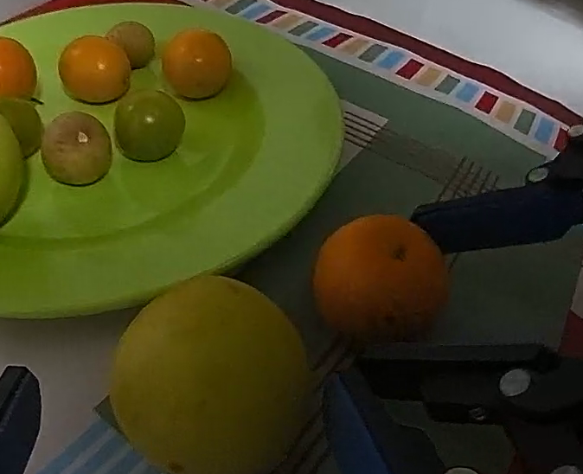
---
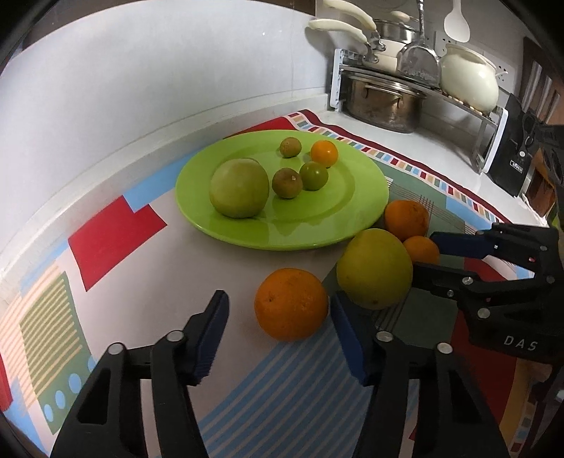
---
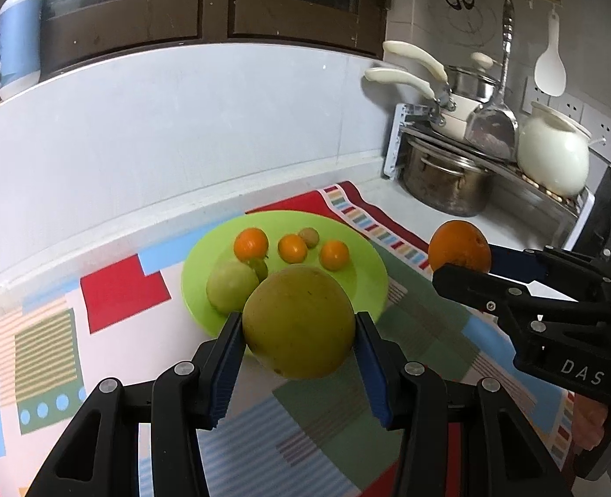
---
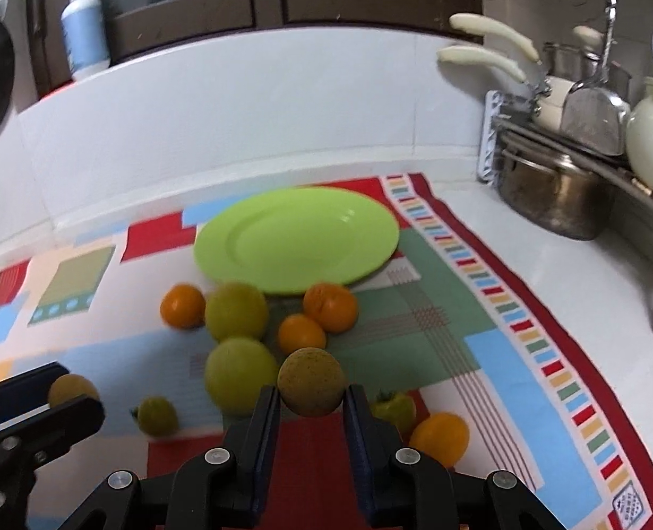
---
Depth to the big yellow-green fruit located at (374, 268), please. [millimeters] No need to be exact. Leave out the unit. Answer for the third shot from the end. 106
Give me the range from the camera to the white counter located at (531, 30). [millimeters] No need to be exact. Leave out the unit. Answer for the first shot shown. 386
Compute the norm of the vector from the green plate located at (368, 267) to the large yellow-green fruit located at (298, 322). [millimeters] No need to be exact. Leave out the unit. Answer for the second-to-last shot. 216
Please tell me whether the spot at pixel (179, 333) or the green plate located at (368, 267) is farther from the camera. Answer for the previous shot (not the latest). green plate located at (368, 267)
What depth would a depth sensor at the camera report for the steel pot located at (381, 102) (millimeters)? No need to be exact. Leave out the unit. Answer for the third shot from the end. 355
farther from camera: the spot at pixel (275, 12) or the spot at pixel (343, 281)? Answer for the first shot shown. spot at pixel (275, 12)
